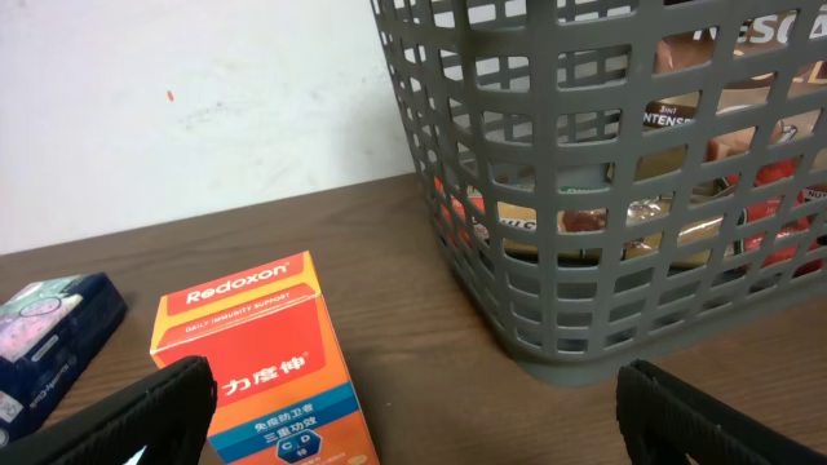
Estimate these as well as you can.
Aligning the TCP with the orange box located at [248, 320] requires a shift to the left.
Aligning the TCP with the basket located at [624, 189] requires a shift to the right.
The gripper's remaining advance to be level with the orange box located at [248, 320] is 6.4cm.
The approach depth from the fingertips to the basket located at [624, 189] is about 9.8cm.
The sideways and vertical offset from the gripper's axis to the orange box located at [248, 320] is 6.7cm left and 3.3cm down.
